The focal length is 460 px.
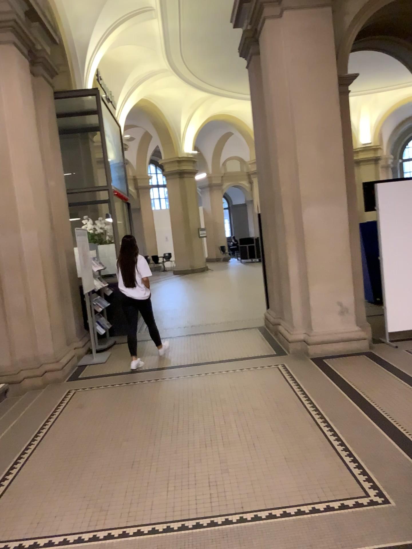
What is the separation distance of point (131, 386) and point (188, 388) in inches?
26.7

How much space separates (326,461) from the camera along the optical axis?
9.78 ft

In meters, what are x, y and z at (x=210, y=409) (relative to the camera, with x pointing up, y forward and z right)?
(-1.20, 4.03, 0.03)

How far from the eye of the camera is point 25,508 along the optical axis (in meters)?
2.81

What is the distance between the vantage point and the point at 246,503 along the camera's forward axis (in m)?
2.62

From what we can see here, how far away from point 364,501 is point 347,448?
0.60 m

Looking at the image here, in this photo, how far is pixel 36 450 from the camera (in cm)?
359

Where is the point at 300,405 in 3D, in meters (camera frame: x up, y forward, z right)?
(-1.13, 3.93, 0.80)

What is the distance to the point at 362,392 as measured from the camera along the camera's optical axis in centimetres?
404

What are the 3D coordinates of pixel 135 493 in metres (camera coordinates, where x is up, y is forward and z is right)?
(-1.37, 2.84, -0.44)

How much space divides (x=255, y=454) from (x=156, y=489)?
718mm

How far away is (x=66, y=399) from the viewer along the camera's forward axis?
4.71 metres

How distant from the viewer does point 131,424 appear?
3896 mm

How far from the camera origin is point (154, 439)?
3.56 metres

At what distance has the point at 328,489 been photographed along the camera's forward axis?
8.78 ft
